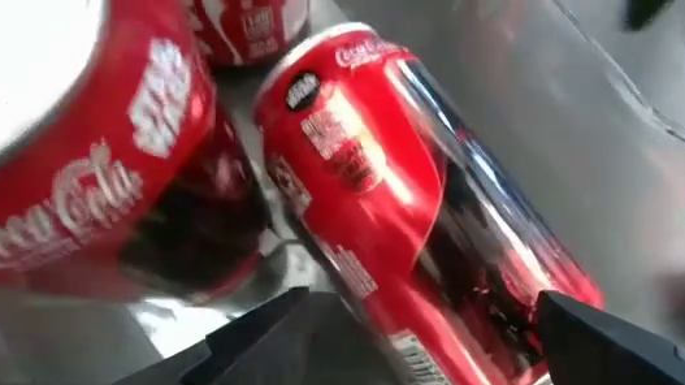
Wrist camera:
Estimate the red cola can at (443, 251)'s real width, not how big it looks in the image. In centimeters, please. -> Best guess: 5.6 cm.
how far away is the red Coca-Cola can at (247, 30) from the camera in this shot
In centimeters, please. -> About 15.2 cm from the camera.
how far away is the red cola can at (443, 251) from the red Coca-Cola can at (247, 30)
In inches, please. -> Around 4.3 in.
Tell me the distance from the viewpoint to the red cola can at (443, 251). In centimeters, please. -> The red cola can at (443, 251) sits about 11.3 cm away.
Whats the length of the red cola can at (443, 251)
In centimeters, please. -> About 11.4 cm, I think.
